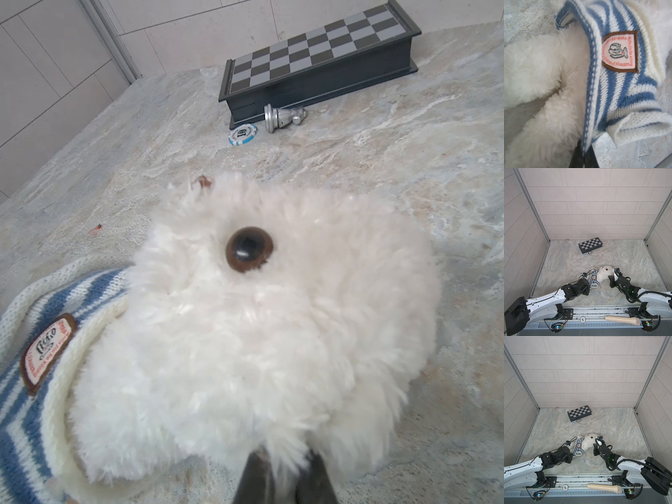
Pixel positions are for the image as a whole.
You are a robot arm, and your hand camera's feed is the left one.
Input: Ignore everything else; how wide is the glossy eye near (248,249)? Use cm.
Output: Approximately 1.6 centimetres.
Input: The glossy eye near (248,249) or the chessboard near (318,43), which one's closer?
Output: The glossy eye is closest.
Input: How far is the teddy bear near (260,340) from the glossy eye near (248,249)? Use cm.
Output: Roughly 2.8 centimetres in a straight line.
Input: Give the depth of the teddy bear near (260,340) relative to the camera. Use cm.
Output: That's 8.2 centimetres.
